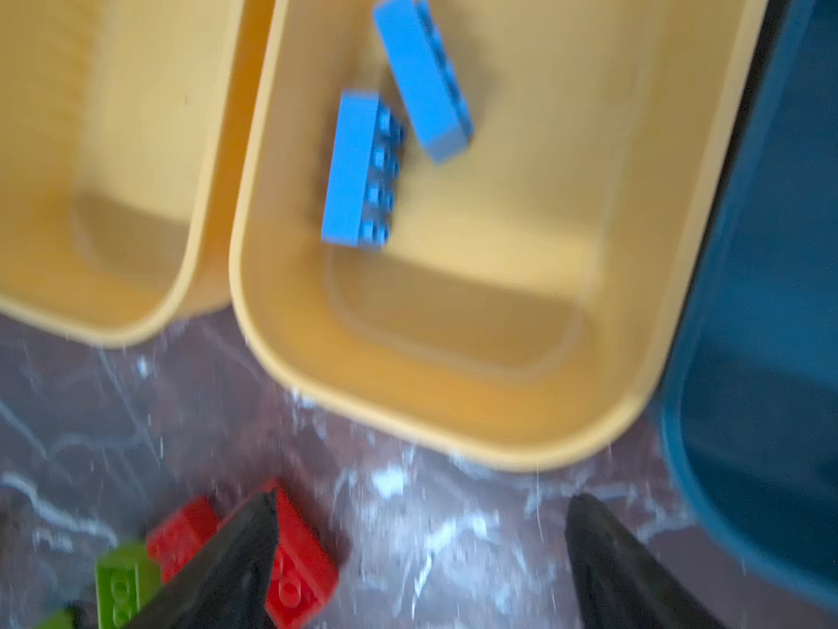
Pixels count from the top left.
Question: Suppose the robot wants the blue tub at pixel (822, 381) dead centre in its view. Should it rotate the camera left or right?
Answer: Right.

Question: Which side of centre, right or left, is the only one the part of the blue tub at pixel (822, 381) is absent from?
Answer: Left.

